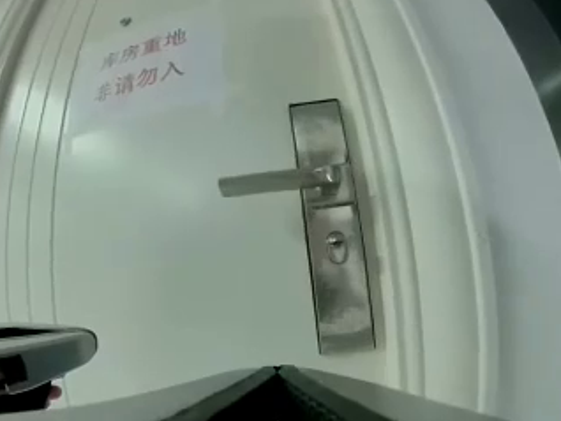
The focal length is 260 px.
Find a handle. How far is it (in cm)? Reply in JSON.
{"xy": [302, 178], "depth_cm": 27.3}
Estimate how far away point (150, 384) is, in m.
0.334
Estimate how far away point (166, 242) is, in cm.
35.5
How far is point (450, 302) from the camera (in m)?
0.257
